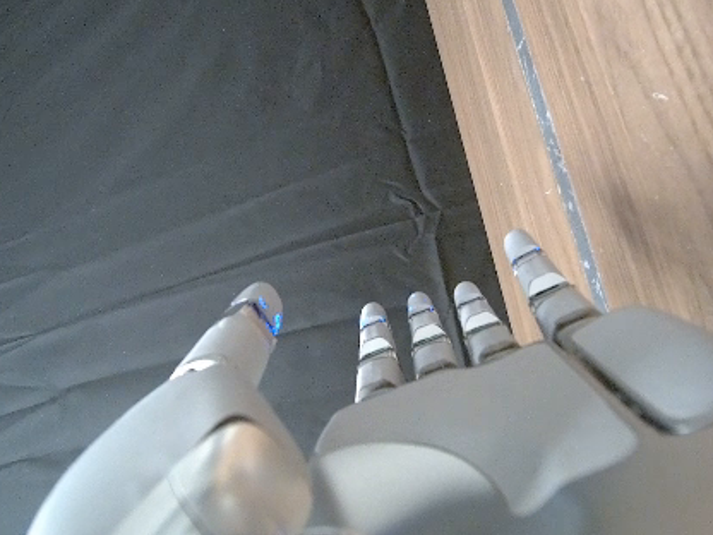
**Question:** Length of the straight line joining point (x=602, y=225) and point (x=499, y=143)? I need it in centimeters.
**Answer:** 17.8 centimeters.

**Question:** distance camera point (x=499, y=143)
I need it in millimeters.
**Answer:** 367 millimeters.

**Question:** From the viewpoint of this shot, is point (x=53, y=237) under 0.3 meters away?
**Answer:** Nope.

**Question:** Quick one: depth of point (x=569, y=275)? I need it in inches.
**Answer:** 10.8 inches.

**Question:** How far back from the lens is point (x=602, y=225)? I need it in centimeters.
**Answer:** 21.3 centimeters.

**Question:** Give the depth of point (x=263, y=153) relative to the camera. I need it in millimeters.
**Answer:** 590 millimeters.

